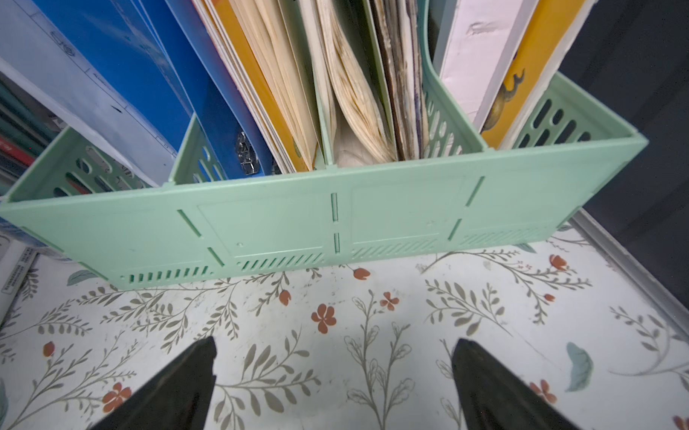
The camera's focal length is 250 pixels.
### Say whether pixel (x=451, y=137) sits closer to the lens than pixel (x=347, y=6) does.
no

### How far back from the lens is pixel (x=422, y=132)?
18.8 centimetres

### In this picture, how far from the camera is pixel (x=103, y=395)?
15.5 centimetres

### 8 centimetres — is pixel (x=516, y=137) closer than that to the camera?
no

